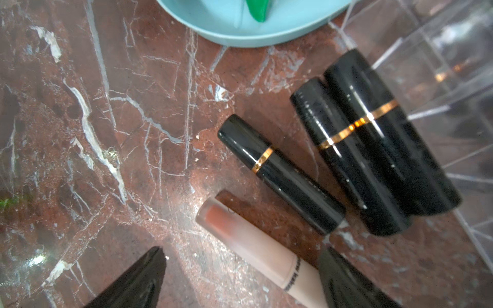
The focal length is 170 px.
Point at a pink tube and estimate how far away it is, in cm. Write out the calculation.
Location: (253, 245)
Opposite edges: (256, 268), (276, 241)
Size in the image = √((276 - 256)² + (268 - 241)²) = 34 px
Real size ≈ 1.8 cm
Depth = focal length × real size / size in the image = 170 × 1.8 / 34 = 9.0 cm
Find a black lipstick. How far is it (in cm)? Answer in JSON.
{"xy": [280, 173], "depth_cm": 9.3}
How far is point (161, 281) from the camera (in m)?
0.09
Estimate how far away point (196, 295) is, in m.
0.13
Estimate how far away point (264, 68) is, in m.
0.11
